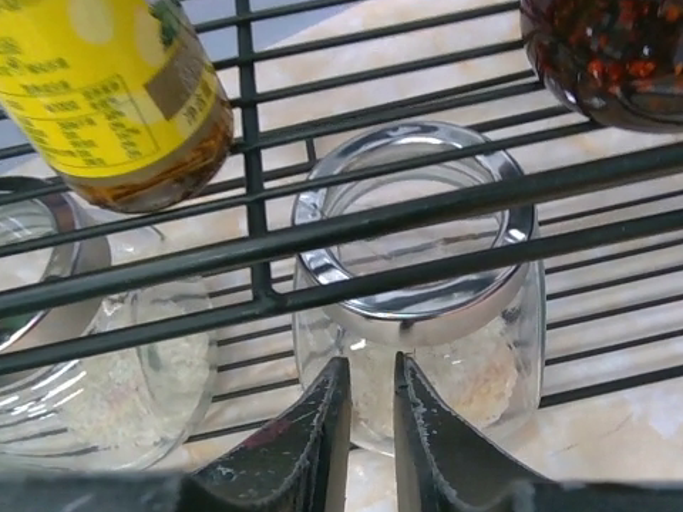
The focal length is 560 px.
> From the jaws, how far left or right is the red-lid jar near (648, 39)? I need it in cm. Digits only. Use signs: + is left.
-5.5
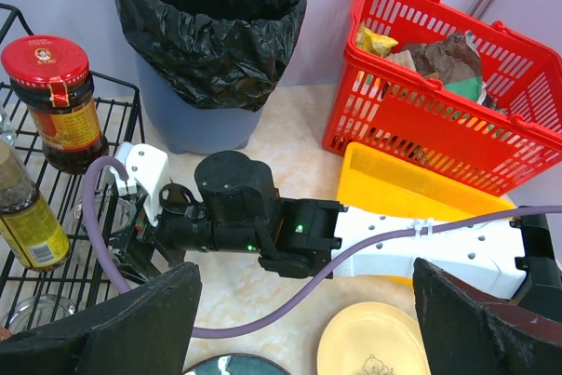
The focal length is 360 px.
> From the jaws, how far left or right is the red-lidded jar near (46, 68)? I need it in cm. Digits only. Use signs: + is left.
22.7
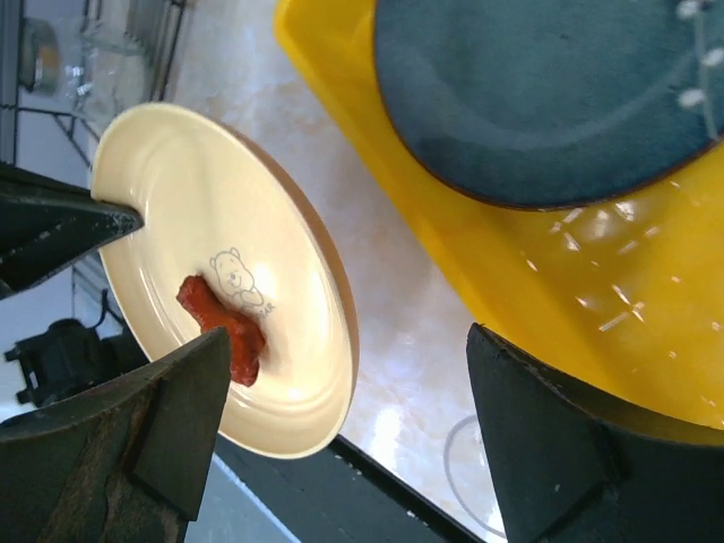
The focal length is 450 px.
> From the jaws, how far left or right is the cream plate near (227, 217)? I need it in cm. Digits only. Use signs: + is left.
6.5
